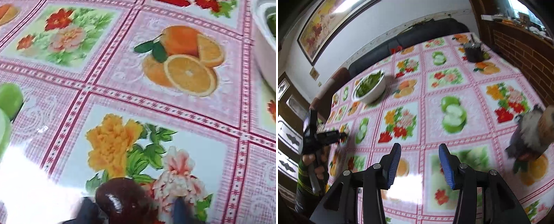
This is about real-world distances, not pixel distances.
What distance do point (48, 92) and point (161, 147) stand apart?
9.7 cm

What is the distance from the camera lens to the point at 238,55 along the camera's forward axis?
19.3 cm

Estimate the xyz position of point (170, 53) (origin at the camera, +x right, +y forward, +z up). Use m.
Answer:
(0.028, 0.188, 0.053)

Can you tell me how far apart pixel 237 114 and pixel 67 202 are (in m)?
0.14

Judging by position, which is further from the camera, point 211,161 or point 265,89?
point 265,89

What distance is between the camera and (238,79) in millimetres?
176

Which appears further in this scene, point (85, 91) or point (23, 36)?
point (23, 36)

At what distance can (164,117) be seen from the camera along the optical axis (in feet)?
0.49

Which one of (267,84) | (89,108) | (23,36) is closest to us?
(89,108)

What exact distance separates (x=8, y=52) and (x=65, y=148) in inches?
5.24

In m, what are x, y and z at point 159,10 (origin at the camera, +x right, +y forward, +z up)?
(0.024, 0.219, 0.113)

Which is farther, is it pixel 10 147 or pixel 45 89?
pixel 45 89

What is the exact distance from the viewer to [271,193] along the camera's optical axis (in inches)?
4.74

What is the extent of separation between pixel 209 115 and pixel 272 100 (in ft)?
0.23

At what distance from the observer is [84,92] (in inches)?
6.35

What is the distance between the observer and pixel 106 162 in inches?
5.20

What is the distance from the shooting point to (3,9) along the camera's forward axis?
0.24 m

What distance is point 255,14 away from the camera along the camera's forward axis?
0.14m

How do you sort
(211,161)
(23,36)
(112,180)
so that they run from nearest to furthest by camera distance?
(112,180) < (211,161) < (23,36)

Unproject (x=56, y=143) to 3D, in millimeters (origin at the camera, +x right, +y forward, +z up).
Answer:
(-55, 138, -20)

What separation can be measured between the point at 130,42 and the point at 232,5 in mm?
139

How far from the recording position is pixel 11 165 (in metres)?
0.13

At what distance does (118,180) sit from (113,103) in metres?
0.07
